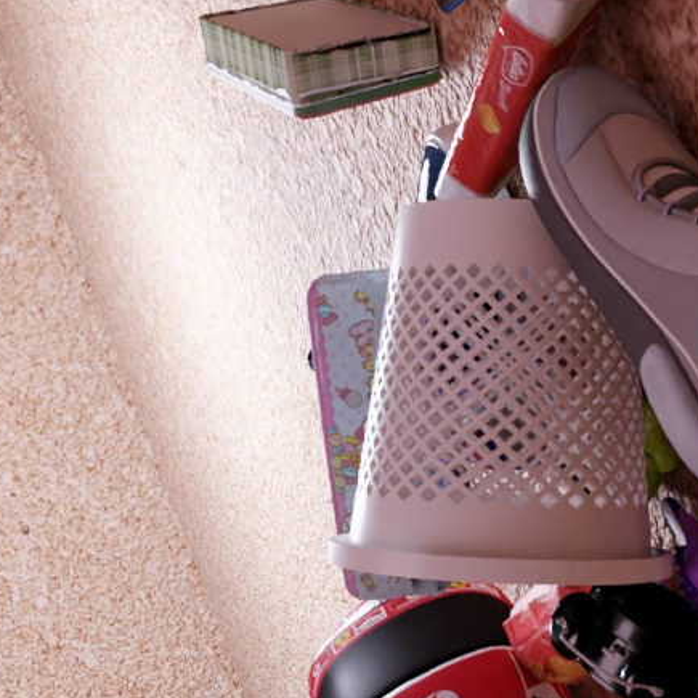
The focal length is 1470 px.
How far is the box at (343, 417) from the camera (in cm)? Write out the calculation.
Endpoints: (336, 274), (399, 597)
Real size ≈ 21.3 cm
Apparent size = √((399 - 336)² + (597 - 274)²) = 329 px
Distance from the camera = focal length · real size / apparent size = 1470 · 21.3 / 329 = 95.2 cm
